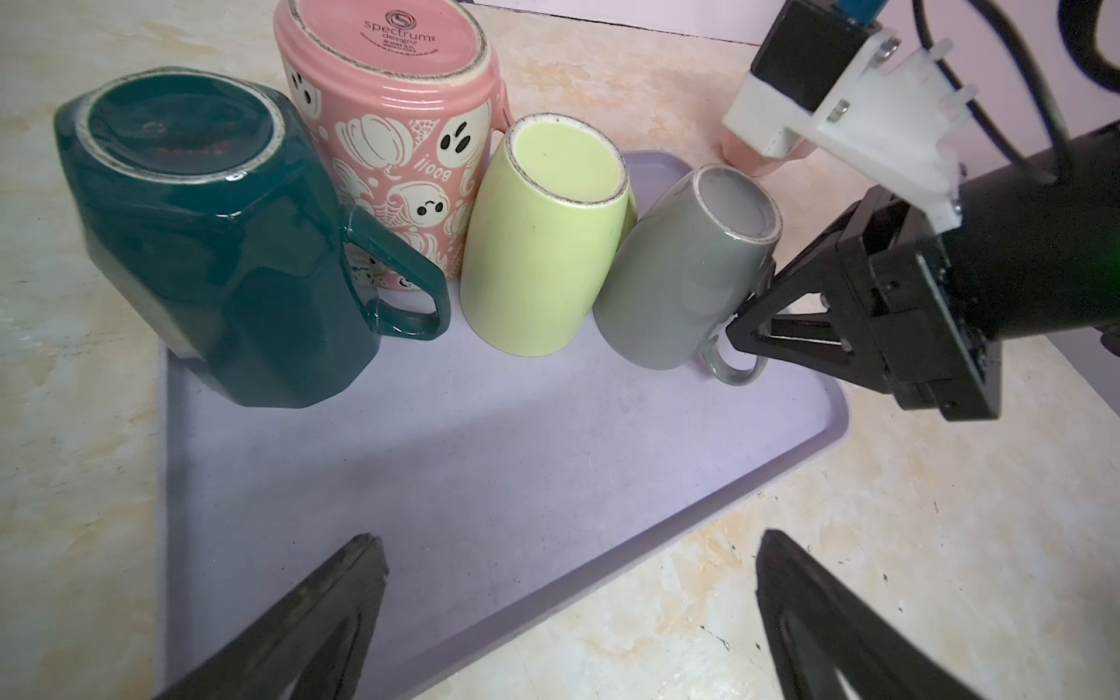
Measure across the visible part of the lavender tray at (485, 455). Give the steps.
True span ~ 28.2 cm
Edge pixels: (164, 490), (755, 490)
Span in pixels = 755 - 164 = 591 px
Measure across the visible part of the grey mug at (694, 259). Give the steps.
True span ~ 11.3 cm
Edge pixels: (673, 368), (713, 165)
Span in pixels = sqrt((713 - 673)**2 + (368 - 165)**2) = 207 px
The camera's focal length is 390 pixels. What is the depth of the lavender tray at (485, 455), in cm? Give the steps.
Depth = focal length * true span / span in pixels = 390 * 28.2 / 591 = 18.6 cm
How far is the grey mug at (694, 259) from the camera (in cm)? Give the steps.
Depth = focal length * true span / span in pixels = 390 * 11.3 / 207 = 21.3 cm
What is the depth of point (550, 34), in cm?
43.5
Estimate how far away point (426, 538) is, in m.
0.18
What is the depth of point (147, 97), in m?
0.11
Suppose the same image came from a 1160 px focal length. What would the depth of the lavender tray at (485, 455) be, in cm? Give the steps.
Depth = focal length * true span / span in pixels = 1160 * 28.2 / 591 = 55.4 cm
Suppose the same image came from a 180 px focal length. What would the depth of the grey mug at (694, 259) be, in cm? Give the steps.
Depth = focal length * true span / span in pixels = 180 * 11.3 / 207 = 9.8 cm
